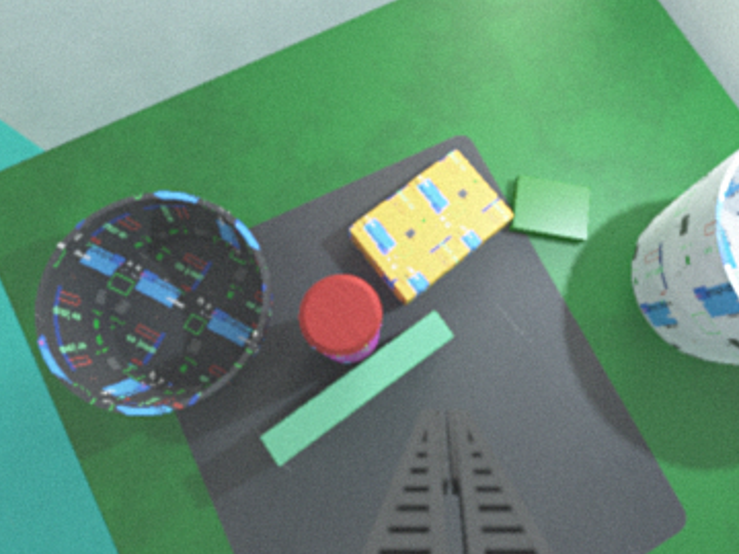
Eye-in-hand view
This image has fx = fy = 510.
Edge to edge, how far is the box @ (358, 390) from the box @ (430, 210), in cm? 2.2
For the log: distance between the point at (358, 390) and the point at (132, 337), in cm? 20.7
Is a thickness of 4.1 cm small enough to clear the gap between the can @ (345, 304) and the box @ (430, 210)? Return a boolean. false
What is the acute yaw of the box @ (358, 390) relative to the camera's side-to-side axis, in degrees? 35
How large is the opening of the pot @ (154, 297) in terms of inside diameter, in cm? 15.5
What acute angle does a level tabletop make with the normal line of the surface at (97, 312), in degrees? 15
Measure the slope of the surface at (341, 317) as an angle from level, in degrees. 0
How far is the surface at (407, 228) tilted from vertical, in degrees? 90
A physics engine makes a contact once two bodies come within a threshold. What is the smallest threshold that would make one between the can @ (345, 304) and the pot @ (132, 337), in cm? 3.1
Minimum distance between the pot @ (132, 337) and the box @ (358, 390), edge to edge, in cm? 4.5
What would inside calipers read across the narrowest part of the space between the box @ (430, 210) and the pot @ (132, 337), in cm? 7.7
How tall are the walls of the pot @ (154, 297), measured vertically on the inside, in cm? 7.2
